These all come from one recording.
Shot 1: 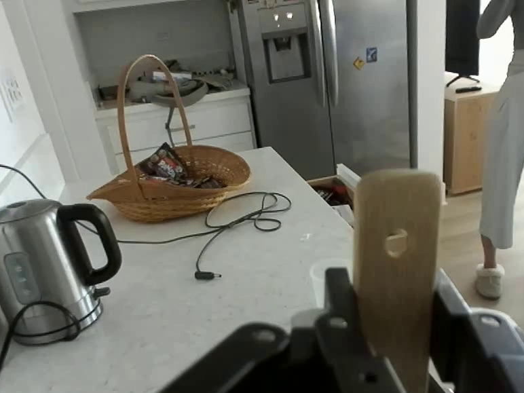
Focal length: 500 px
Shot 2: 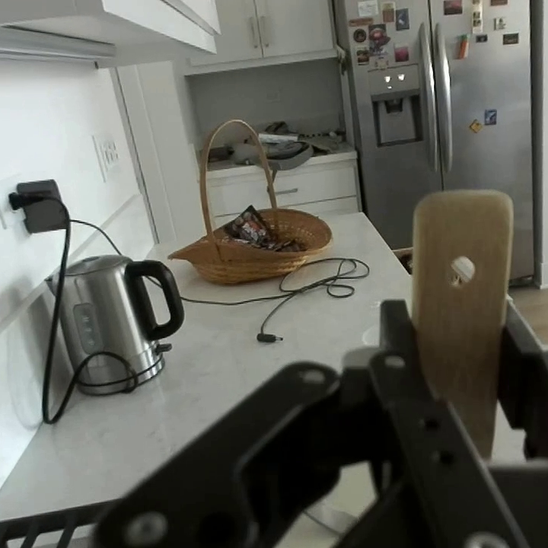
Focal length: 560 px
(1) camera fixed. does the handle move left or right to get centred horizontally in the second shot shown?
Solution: Right.
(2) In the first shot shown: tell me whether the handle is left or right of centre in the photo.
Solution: Left.
